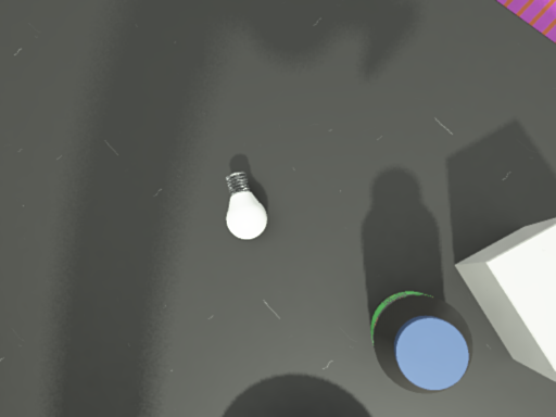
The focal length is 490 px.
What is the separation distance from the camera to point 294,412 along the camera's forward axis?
0.310 metres

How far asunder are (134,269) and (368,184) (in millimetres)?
172

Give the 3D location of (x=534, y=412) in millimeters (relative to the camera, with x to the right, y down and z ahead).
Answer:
(152, 121, 288)

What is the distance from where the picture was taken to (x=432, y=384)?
0.207 meters

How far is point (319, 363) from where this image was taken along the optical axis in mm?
311

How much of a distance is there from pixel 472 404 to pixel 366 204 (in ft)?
0.451

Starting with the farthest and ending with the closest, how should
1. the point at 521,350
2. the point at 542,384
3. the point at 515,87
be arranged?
the point at 515,87 → the point at 542,384 → the point at 521,350

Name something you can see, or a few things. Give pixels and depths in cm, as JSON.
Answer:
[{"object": "bulb", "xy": [244, 209], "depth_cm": 30.7}, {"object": "block", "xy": [519, 292], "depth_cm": 22.7}, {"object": "bottle", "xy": [420, 341], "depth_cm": 21.0}]

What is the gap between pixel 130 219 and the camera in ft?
1.133

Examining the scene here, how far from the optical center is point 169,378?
0.326m

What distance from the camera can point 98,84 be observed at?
0.364 m

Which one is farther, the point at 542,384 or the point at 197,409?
the point at 197,409

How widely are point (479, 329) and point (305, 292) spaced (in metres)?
0.109

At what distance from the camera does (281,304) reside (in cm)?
32.0

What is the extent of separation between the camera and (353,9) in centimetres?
34.0

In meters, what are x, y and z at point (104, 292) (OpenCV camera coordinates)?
(-0.122, 0.059, 0.341)

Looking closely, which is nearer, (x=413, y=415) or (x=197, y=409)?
(x=413, y=415)

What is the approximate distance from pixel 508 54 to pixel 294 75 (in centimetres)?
14.1
